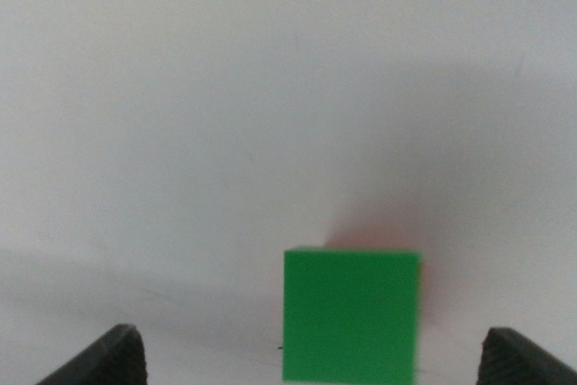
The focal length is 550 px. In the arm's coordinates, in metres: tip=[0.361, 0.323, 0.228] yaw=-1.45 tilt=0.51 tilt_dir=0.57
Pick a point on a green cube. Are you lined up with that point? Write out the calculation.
Green cube: pixel (351, 316)
Where the gripper would land: (358, 325)
Offset right in the picture: about -0.004 m
Offset up in the picture: about 0.003 m
Picture right, in the arm's axes = (cos(yaw), sin(yaw)) = (cos(-1.45), sin(-1.45)) = (0.121, -0.993)
Picture up, in the arm's axes = (-sin(yaw), cos(yaw)) = (0.993, 0.121)
Move = offset right * picture right + offset up * picture up = -0.004 * (0.121, -0.993) + 0.003 * (0.993, 0.121) = (0.002, 0.004) m
Target = tip + move = (0.361, 0.323) + (0.002, 0.004) = (0.363, 0.327) m
Length of the move = sqrt(0.002^2 + 0.004^2) = 0.004 m
Lined up (within 0.02 m)? 0.004 < 0.02, so yes
